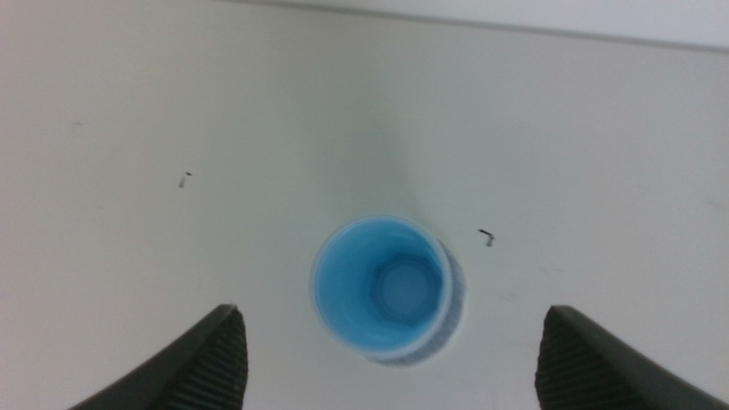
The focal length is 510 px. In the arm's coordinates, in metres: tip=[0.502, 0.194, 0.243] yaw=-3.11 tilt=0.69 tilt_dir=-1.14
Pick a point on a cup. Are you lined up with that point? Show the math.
Cup: at (382, 286)
Where the gripper would land, going straight down: (482, 348)
Gap right in the image ≈ -0.062 m
Gap up in the image ≈ 0.039 m
Image right, in the arm's axes = (cos(yaw), sin(yaw)) = (cos(-3.11), sin(-3.11)) = (-1.000, -0.032)
Image up, in the arm's axes = (-sin(yaw), cos(yaw)) = (0.032, -1.000)
Move = gap right × image right + gap up × image up = -0.062 × (-1.000, -0.032) + 0.039 × (0.032, -1.000) = (0.063, -0.037) m
Target = tip + move = (0.502, 0.194) + (0.063, -0.037) = (0.565, 0.157) m
Length of the move = √(0.063² + (-0.037)²) = 0.073 m
Lined up (within 0.02 m)? 0.073 ≥ 0.02, so no
